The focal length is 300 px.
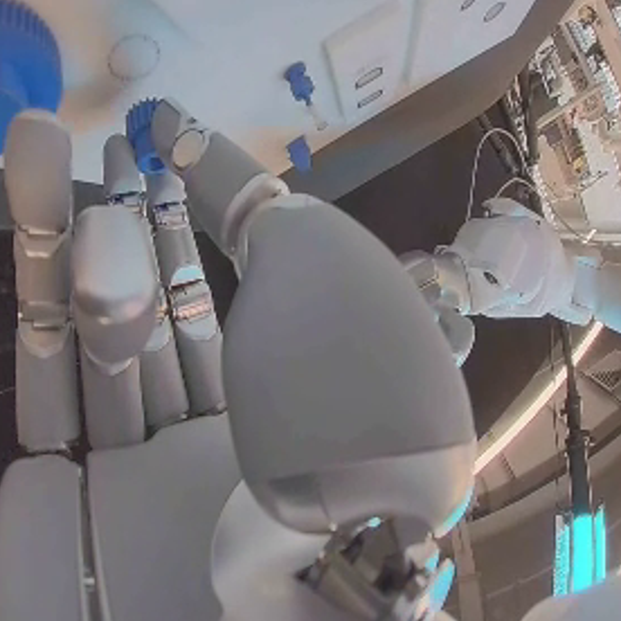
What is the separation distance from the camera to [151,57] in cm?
9.6

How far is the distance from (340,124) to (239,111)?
5.57 inches

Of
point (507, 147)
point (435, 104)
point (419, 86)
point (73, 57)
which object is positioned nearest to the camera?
point (73, 57)

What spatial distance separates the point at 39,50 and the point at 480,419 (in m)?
1.588

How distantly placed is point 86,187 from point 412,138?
51.1cm

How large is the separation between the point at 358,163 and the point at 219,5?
42.3 cm

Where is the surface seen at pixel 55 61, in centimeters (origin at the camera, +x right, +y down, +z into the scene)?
(-8.2, -6.3, 5.9)

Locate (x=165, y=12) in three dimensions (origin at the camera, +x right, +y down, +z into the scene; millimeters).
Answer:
(-47, -81, 72)

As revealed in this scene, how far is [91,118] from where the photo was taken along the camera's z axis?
0.105 meters

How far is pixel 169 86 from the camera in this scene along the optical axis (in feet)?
0.389

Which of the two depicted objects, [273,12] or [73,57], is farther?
[273,12]

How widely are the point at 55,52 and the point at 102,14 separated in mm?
20

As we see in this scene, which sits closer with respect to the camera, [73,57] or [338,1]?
[73,57]

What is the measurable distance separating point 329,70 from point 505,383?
1507mm

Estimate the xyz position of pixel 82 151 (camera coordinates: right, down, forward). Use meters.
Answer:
(-0.124, -0.066, 0.122)

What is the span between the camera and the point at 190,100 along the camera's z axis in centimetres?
13.6

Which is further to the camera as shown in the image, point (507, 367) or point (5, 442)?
point (507, 367)

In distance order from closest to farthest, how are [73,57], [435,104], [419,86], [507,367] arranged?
[73,57], [419,86], [435,104], [507,367]

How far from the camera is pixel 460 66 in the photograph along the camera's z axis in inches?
10.67

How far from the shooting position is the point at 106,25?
69mm

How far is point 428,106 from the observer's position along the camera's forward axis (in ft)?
1.177

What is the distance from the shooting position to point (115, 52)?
8.2 cm

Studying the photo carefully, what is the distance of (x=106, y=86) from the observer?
0.094 meters
